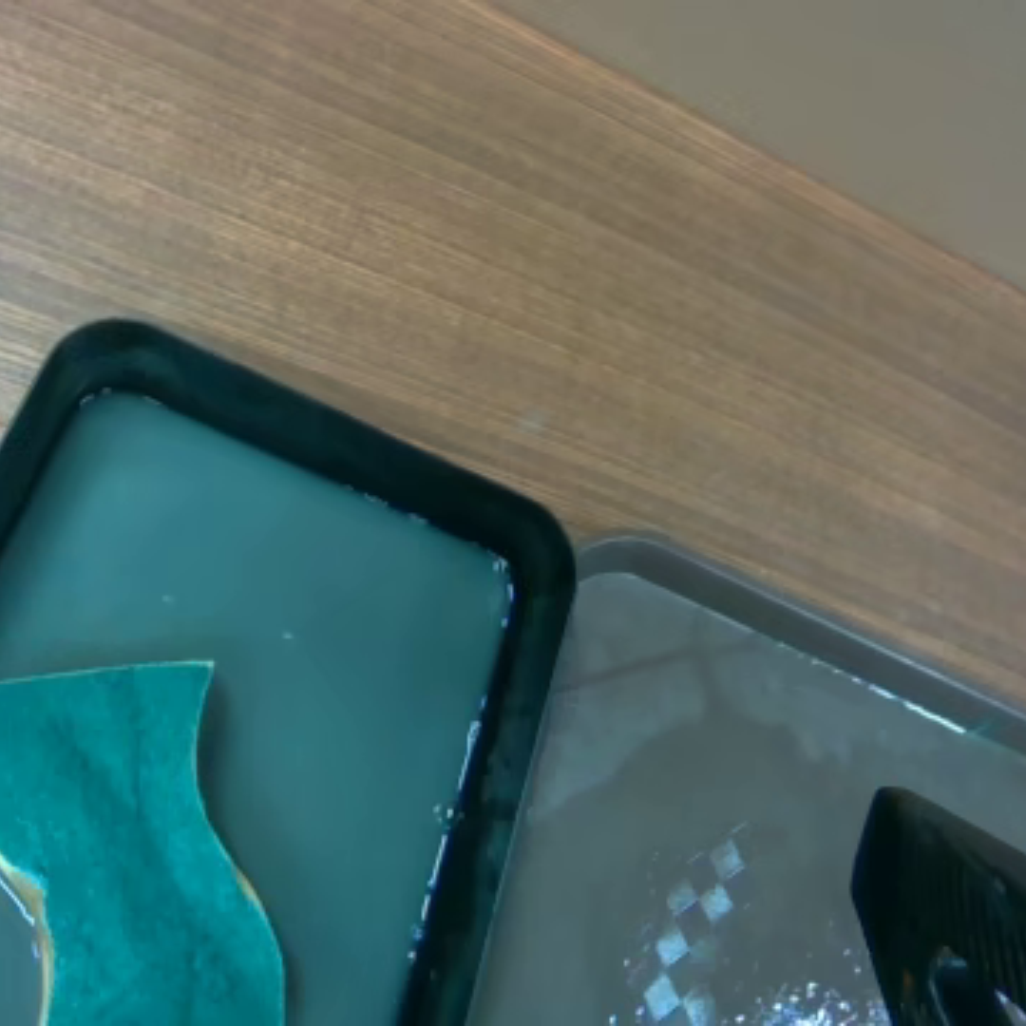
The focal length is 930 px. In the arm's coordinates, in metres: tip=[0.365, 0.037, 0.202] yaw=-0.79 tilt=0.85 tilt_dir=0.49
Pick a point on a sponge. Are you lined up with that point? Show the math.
Sponge: pixel (101, 845)
Going straight down, the gripper lands at: (188, 848)
Gap right in the picture ≈ -0.024 m
Gap up in the picture ≈ 0.001 m
Picture right, in the arm's axes = (cos(yaw), sin(yaw)) = (cos(-0.79), sin(-0.79)) = (0.704, -0.710)
Picture up, in the arm's axes = (-sin(yaw), cos(yaw)) = (0.710, 0.704)
Move = gap right × picture right + gap up × picture up = -0.024 × (0.704, -0.710) + 0.001 × (0.710, 0.704) = (-0.016, 0.018) m
Goal = tip + move = (0.365, 0.037) + (-0.016, 0.018) = (0.349, 0.055) m
Length of the move = √((-0.016)² + 0.018²) = 0.024 m
Lined up (within 0.02 m)? 0.024 ≥ 0.02, so no
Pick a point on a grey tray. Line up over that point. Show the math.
Grey tray: pixel (733, 722)
Going straight down, the gripper lands at: (188, 848)
Gap right in the picture ≈ 0.211 m
Gap up in the picture ≈ 0.048 m
Picture right, in the arm's axes = (cos(yaw), sin(yaw)) = (cos(-0.79), sin(-0.79)) = (0.704, -0.710)
Picture up, in the arm's axes = (-sin(yaw), cos(yaw)) = (0.710, 0.704)
Move = gap right × picture right + gap up × picture up = 0.211 × (0.704, -0.710) + 0.048 × (0.710, 0.704) = (0.183, -0.116) m
Goal = tip + move = (0.365, 0.037) + (0.183, -0.116) = (0.548, -0.079) m
Length of the move = √(0.183² + (-0.116)²) = 0.217 m
Lined up to begin with (within 0.02 m)? 0.217 ≥ 0.02, so no
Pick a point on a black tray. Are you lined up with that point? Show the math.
Black tray: pixel (115, 357)
Going straight down, the gripper lands at: (188, 848)
Gap right in the picture ≈ -0.035 m
Gap up in the picture ≈ 0.153 m
Picture right, in the arm's axes = (cos(yaw), sin(yaw)) = (cos(-0.79), sin(-0.79)) = (0.704, -0.710)
Picture up, in the arm's axes = (-sin(yaw), cos(yaw)) = (0.710, 0.704)
Move = gap right × picture right + gap up × picture up = -0.035 × (0.704, -0.710) + 0.153 × (0.710, 0.704) = (0.084, 0.133) m
Goal = tip + move = (0.365, 0.037) + (0.084, 0.133) = (0.449, 0.170) m
Length of the move = √(0.084² + 0.133²) = 0.157 m
Lined up (within 0.02 m)? 0.157 ≥ 0.02, so no
